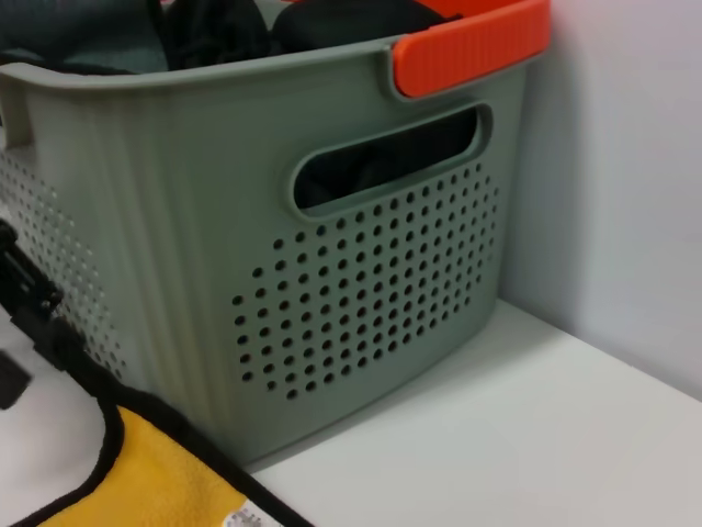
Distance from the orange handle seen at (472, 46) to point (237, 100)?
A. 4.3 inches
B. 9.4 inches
A
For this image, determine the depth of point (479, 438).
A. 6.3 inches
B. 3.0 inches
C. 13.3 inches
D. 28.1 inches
C
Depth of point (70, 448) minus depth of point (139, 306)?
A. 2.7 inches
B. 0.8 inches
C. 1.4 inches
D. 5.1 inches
A
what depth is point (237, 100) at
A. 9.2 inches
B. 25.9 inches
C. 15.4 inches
A
